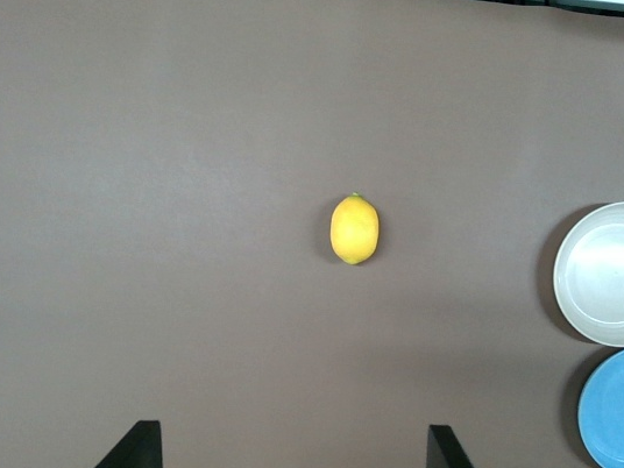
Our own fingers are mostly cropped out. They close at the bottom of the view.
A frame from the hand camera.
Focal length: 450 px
Q1. How far up or down in the gripper frame must the TCP shift to be aligned with the lemon? In inches, please. Just the number. Positive means down.
A1. -3.6

Q2. By how much should the gripper move forward to bring its tips level with the lemon? In inches, please. Just the number.
A2. 16.2

Q3. does the gripper need to shift right to line up with the lemon
Reply YES or NO.
A3. YES

